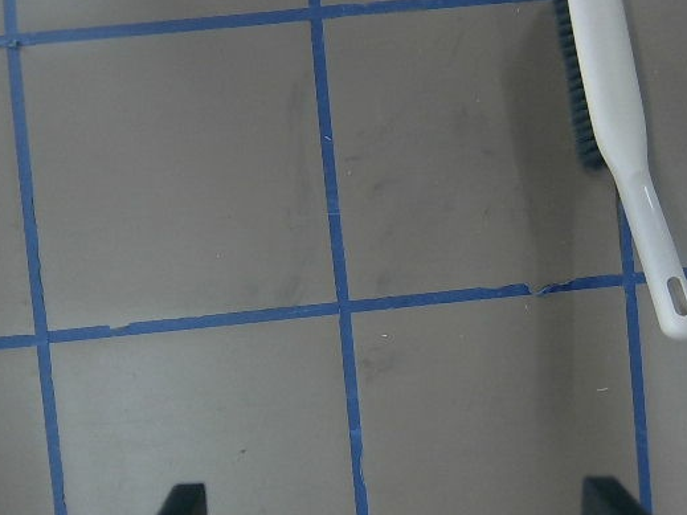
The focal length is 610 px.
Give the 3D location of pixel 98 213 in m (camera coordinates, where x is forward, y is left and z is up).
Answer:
(0.499, 0.198, 0.035)

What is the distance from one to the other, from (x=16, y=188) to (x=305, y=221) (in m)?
0.234

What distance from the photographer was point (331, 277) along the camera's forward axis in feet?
1.650

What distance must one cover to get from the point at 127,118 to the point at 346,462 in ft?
1.093

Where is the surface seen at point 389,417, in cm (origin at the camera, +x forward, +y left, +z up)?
(50.5, -3.8, -13.3)

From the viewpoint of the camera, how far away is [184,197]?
0.500 m

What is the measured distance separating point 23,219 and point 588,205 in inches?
18.20

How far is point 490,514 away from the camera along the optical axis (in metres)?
0.507

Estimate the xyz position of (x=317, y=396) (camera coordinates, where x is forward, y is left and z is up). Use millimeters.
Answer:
(504, 22, -115)

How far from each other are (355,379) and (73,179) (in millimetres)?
281

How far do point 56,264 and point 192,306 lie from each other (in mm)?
115

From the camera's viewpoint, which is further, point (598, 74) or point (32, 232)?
point (32, 232)

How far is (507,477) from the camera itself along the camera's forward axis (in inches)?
19.98

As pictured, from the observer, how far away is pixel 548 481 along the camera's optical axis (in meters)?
0.508

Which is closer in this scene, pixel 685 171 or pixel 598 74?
pixel 598 74

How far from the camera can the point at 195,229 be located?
1.641 ft

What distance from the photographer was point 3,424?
1.636 ft

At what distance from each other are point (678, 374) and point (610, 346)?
6.3cm

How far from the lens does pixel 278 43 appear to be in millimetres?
500

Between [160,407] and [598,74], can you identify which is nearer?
[598,74]

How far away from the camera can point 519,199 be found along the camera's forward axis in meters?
0.505
